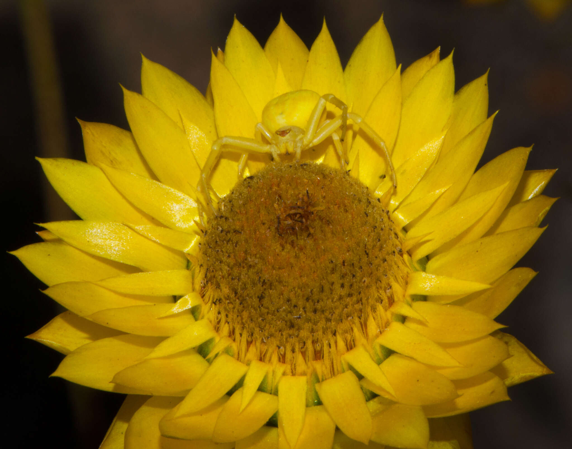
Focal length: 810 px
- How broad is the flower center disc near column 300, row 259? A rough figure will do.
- The flower center disc near column 300, row 259 has a width of 15 millimeters.
